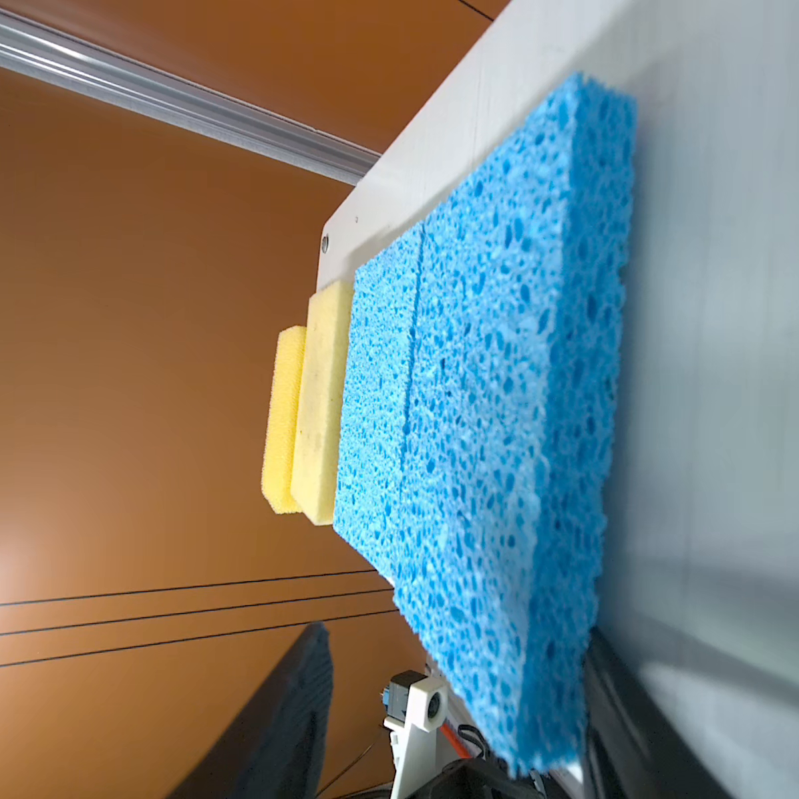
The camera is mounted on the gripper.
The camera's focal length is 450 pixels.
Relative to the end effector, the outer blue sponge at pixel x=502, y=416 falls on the right.
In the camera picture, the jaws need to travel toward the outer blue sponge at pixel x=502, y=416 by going up.
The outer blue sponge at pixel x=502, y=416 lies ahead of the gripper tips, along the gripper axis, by 1.0 in.
